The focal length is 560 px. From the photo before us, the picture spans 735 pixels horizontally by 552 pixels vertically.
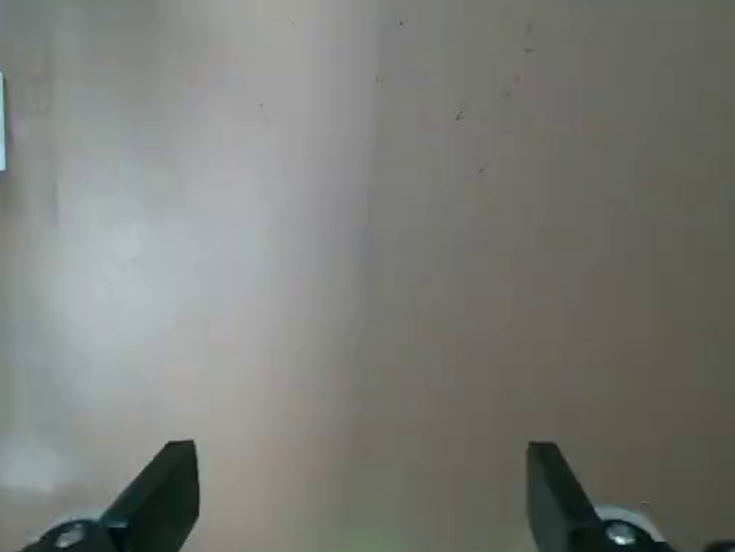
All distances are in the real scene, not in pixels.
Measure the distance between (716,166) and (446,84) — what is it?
271 mm

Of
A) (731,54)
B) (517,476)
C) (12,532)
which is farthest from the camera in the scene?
(12,532)

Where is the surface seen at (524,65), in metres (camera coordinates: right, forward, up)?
(0.148, 0.509, 0.198)

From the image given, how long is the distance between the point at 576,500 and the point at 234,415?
1.870 feet

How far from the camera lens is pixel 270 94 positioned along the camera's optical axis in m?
0.542

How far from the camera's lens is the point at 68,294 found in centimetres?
61.7

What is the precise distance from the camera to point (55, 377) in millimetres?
645

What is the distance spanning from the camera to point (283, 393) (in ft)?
2.045

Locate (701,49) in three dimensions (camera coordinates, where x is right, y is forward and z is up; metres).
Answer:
(0.307, 0.488, 0.209)

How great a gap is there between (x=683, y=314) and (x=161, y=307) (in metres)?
0.545

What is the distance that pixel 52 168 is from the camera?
0.585m

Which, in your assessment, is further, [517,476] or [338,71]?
[517,476]

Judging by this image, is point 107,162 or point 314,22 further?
point 107,162

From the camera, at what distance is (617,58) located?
1.634 feet

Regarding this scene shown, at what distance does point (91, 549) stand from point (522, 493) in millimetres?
601

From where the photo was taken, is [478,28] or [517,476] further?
[517,476]

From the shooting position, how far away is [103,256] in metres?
0.603

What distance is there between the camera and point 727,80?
49.1cm

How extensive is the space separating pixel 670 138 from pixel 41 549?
564 millimetres

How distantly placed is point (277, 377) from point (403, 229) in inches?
8.44

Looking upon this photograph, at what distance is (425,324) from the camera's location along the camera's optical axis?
58.5cm

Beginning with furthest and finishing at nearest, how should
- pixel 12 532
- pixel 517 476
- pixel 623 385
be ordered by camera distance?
pixel 12 532, pixel 517 476, pixel 623 385

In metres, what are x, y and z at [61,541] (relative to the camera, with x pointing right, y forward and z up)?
(-0.052, 0.100, -0.045)
